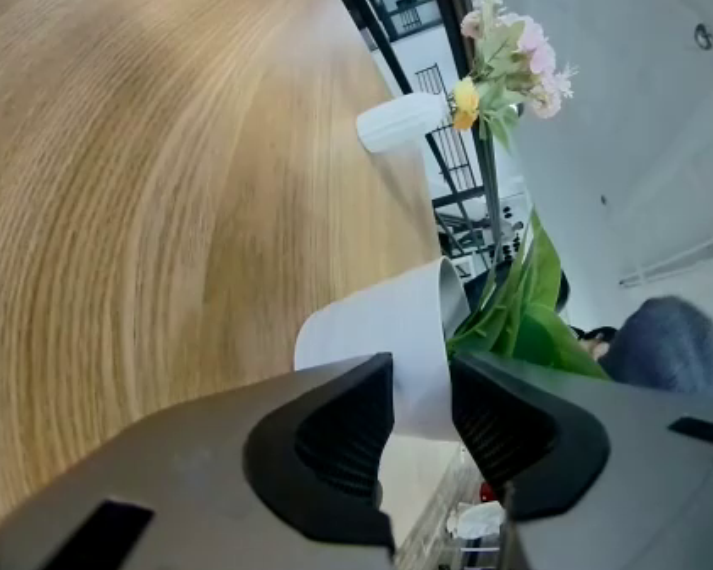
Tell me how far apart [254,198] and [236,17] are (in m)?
0.151

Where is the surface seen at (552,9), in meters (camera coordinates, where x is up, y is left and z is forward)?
(4.710, -3.199, 1.920)

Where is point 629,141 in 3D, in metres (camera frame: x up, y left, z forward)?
(1.911, -3.879, 1.975)

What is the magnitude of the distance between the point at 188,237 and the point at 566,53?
5914 mm

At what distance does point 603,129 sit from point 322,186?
5.177m

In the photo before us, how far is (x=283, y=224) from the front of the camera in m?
0.178

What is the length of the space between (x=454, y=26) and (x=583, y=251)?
5565 millimetres

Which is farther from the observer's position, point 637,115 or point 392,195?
point 637,115

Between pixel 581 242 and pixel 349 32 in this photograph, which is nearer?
pixel 349 32

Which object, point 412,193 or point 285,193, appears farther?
point 412,193

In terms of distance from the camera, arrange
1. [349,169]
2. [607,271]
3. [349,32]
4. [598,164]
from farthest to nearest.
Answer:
[607,271]
[598,164]
[349,32]
[349,169]

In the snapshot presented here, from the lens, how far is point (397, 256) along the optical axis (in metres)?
0.370

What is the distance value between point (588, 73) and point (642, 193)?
7.375 ft

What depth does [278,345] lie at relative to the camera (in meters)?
0.161

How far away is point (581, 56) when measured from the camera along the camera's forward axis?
2.040m

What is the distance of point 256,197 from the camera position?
157 mm

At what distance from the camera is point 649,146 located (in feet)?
5.293

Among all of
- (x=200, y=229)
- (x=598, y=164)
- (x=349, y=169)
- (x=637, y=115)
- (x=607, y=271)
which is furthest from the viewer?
(x=607, y=271)

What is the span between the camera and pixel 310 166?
0.695 feet

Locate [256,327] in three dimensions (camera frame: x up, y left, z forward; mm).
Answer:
(-25, 57, 149)

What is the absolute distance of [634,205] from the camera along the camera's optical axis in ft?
7.907

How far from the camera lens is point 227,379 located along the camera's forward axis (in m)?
0.127

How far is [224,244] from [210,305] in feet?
0.108
